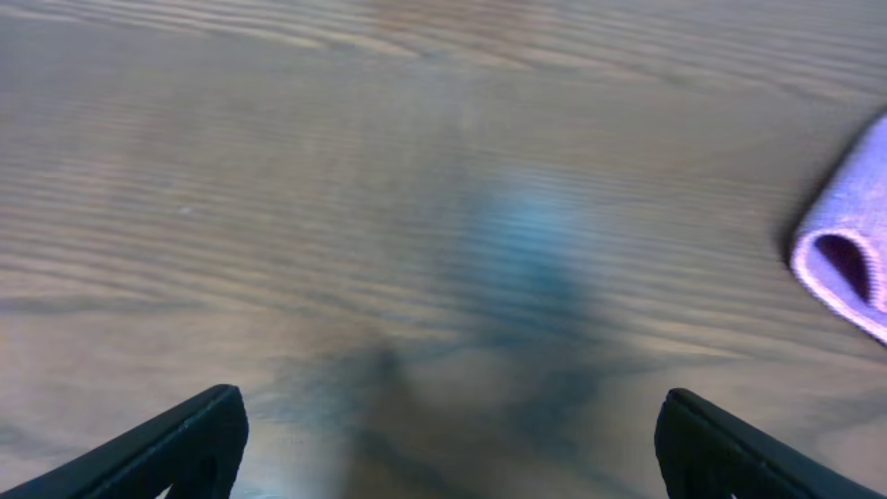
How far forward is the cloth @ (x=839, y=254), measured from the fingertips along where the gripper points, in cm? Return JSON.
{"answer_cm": 13.4}
